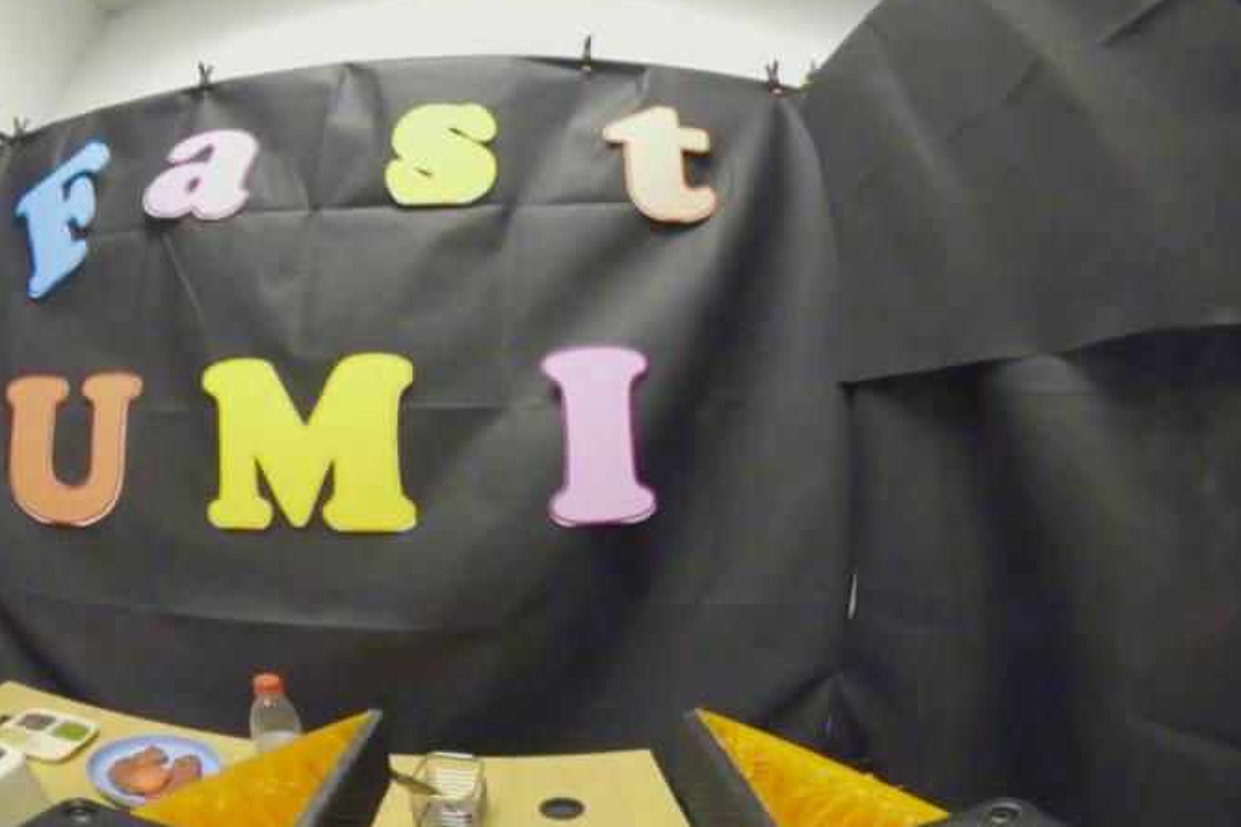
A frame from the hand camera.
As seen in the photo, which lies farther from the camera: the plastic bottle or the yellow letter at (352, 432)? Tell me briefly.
The yellow letter is the more distant one.
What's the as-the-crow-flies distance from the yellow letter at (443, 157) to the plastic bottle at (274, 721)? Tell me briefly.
Close to 101.2 cm.
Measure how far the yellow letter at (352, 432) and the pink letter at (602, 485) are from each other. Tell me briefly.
It comes to 40.2 cm.
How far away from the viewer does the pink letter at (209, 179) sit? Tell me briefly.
Estimated at 88.1 cm.
